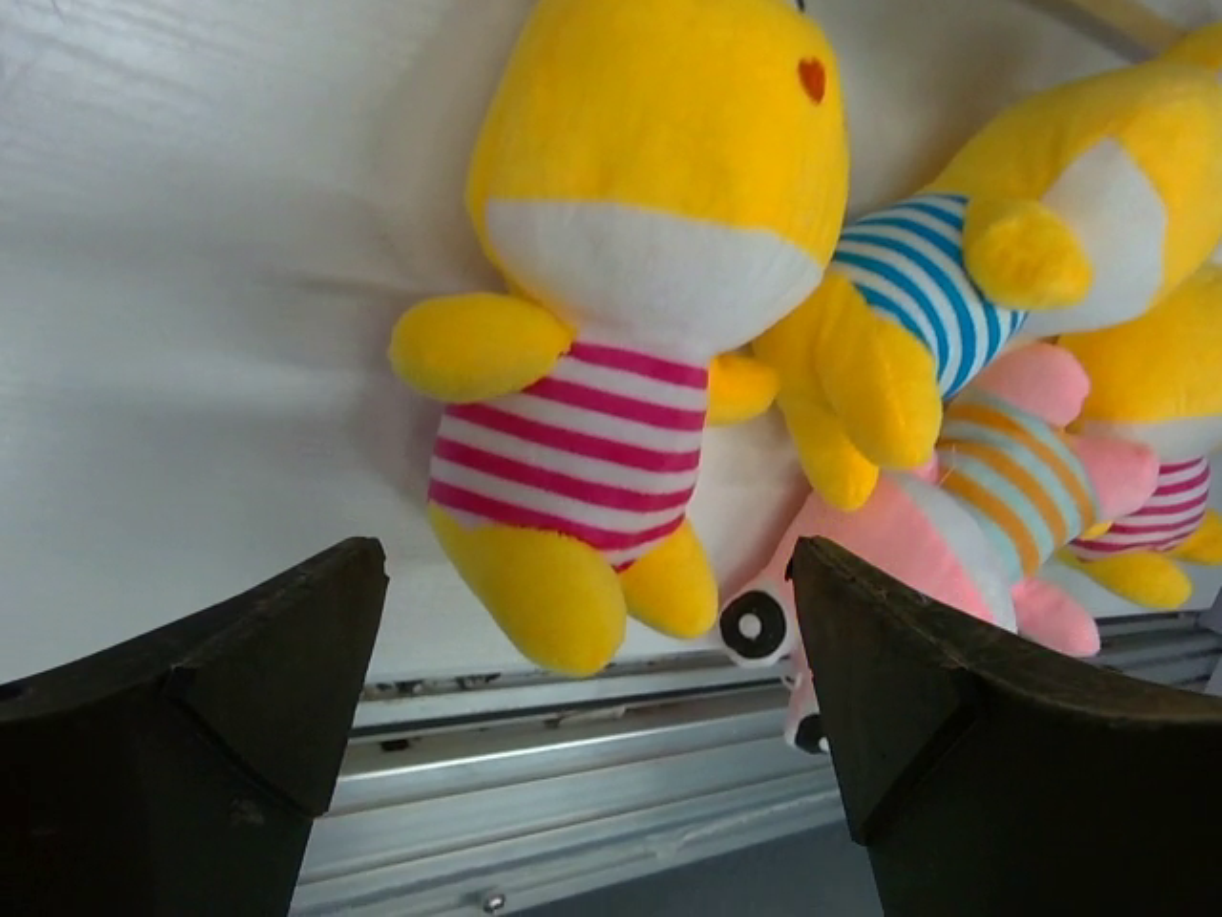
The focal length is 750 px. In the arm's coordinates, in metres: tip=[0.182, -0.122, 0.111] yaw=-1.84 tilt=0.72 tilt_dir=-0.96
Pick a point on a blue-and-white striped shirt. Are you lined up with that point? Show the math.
Blue-and-white striped shirt: at (902, 253)
Spot straight below the gripper: (492, 470)
Error right in the image: about 0.142 m
Error up in the image: about 0.049 m
Image right, in the arm's axes = (cos(yaw), sin(yaw)) = (cos(-1.84), sin(-1.84)) = (-0.266, -0.964)
Image up, in the arm's axes = (-sin(yaw), cos(yaw)) = (0.964, -0.266)
Move = error right * image right + error up * image up = 0.142 * (-0.266, -0.964) + 0.049 * (0.964, -0.266) = (0.009, -0.150) m
Target = tip + move = (0.182, -0.122) + (0.009, -0.150) = (0.191, -0.272) m
Length of the move = sqrt(0.009^2 + (-0.150)^2) = 0.150 m
Lined up (within 0.02 m)? 0.150 >= 0.02, so no
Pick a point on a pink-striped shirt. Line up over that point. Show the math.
Pink-striped shirt: at (587, 457)
Spot straight below the gripper: (492, 470)
Error right in the image: about 0.022 m
Error up in the image: about 0.003 m
Image right, in the arm's axes = (cos(yaw), sin(yaw)) = (cos(-1.84), sin(-1.84)) = (-0.266, -0.964)
Image up, in the arm's axes = (-sin(yaw), cos(yaw)) = (0.964, -0.266)
Move = error right * image right + error up * image up = 0.022 * (-0.266, -0.964) + 0.003 * (0.964, -0.266) = (-0.003, -0.022) m
Target = tip + move = (0.182, -0.122) + (-0.003, -0.022) = (0.179, -0.144) m
Length of the move = sqrt((-0.003)^2 + (-0.022)^2) = 0.022 m
Lined up before moving (within 0.02 m)? 0.022 >= 0.02, so no
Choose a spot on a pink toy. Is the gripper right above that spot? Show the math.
Pink toy: at (965, 530)
Spot straight below the gripper: (492, 470)
Error right in the image: about 0.193 m
Error up in the image: about -0.061 m
Image right, in the arm's axes = (cos(yaw), sin(yaw)) = (cos(-1.84), sin(-1.84)) = (-0.266, -0.964)
Image up, in the arm's axes = (-sin(yaw), cos(yaw)) = (0.964, -0.266)
Move = error right * image right + error up * image up = 0.193 * (-0.266, -0.964) + (-0.061) * (0.964, -0.266) = (-0.110, -0.170) m
Target = tip + move = (0.182, -0.122) + (-0.110, -0.170) = (0.072, -0.292) m
Length of the move = sqrt((-0.110)^2 + (-0.170)^2) = 0.202 m
Lined up (within 0.02 m)? 0.202 >= 0.02, so no
